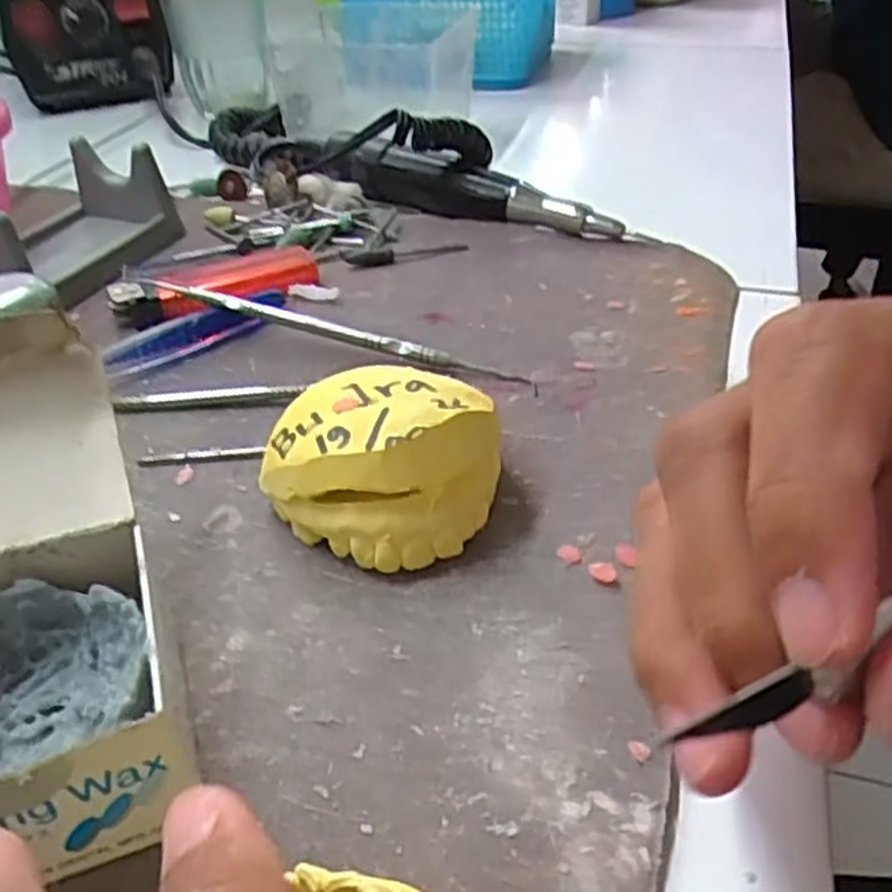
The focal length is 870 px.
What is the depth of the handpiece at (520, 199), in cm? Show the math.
Opposite edges: (348, 175), (660, 242)
Physical size ≈ 14.4 cm
Size in the image = sqrt((660 - 348)^2 + (242 - 175)^2) = 319 px
Distance = focal length * physical size / size in the image = 870 * 14.4 / 319 = 39.3 cm
